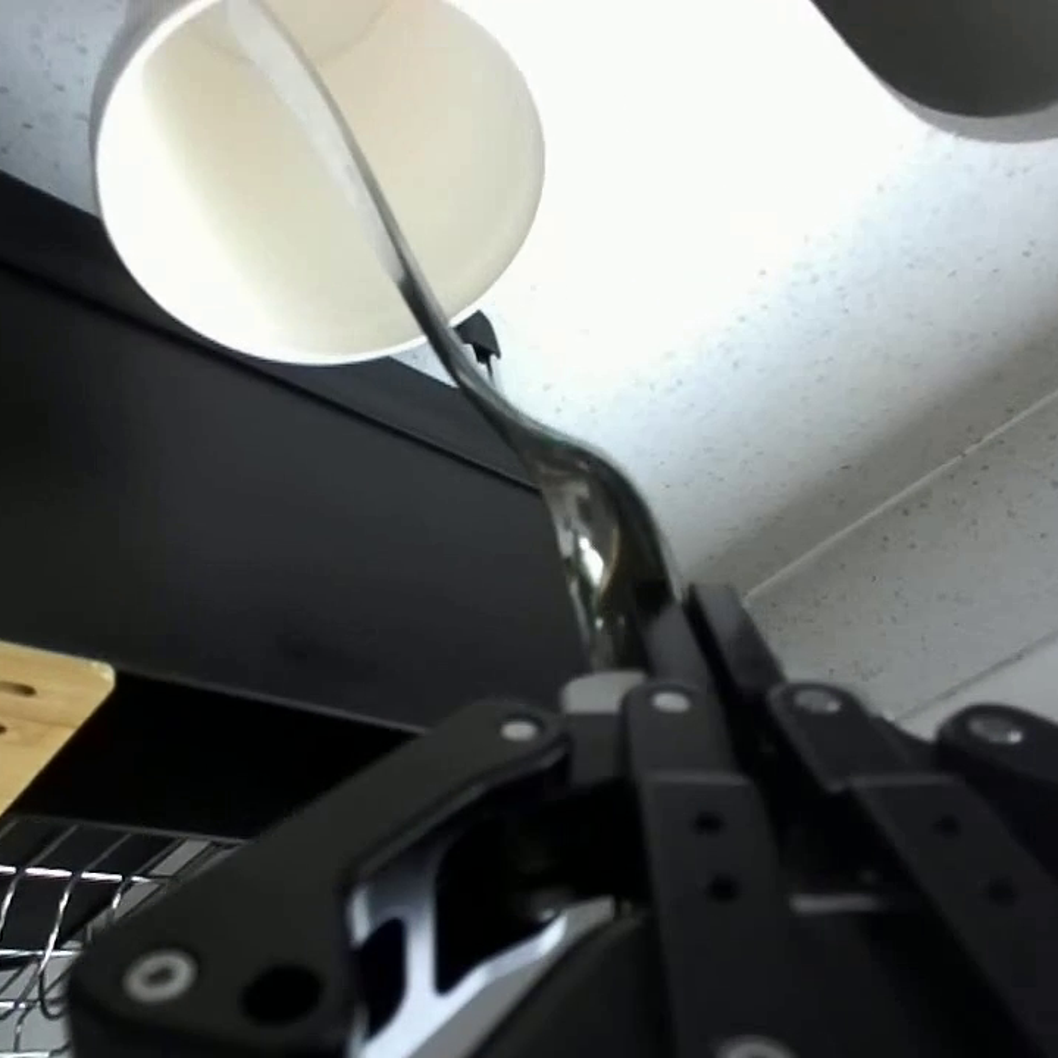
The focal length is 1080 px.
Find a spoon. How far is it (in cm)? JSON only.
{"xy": [612, 545], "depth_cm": 16.6}
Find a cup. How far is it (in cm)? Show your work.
Position in the image: (237, 265)
Edge pixels: (96, 182), (542, 182)
Span in pixels = 542 − 96 = 446 px
True span ≈ 8.7 cm
Depth = focal length × true span / span in pixels = 1080 × 8.7 / 446 = 21.1 cm
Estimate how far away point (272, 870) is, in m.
0.095
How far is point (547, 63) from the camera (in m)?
0.325
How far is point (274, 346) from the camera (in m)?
0.235
